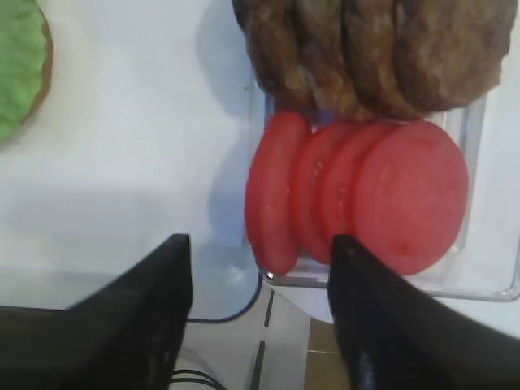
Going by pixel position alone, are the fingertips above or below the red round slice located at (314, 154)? The fingertips appear below the red round slice located at (314, 154) in the image.
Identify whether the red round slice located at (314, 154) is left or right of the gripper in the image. Right.
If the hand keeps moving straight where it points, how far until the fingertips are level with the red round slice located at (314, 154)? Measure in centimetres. Estimated 9.0 cm.
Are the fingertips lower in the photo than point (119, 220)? Yes.
